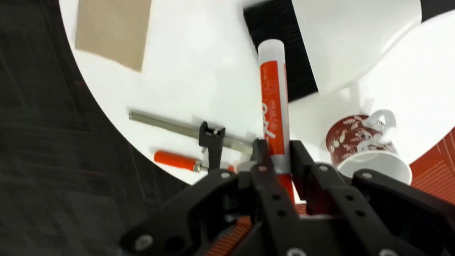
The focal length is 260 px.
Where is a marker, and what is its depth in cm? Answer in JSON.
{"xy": [273, 106], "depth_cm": 16.4}
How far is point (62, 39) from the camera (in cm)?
128.7
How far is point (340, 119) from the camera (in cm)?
40.6
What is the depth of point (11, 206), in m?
2.202
